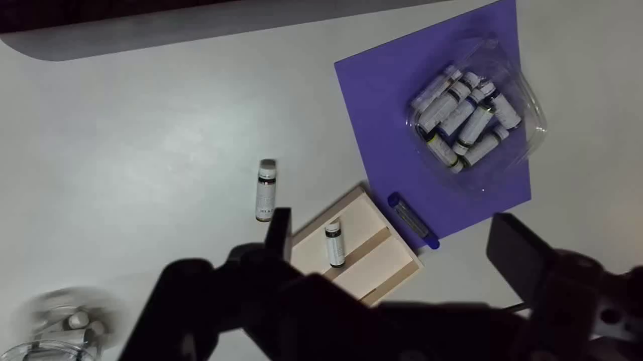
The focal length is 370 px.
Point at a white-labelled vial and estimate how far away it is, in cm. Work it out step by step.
Pixel: (266, 183)
Edge pixels: (264, 221), (267, 159)
Size in pixels = sqrt((267 - 264)^2 + (221 - 159)^2) = 62 px
Physical size: about 8.8 cm
Distance = focal length * physical size / size in pixels = 370 * 8.8 / 62 = 52.5 cm
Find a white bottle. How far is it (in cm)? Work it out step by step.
Pixel: (440, 108)
Edge pixels: (422, 127), (474, 74)
Size in pixels = sqrt((474 - 422)^2 + (127 - 74)^2) = 74 px
Physical size: about 10.3 cm
Distance = focal length * physical size / size in pixels = 370 * 10.3 / 74 = 51.5 cm
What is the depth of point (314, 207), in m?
0.547
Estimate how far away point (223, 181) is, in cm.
50.2
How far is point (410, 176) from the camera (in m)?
0.559
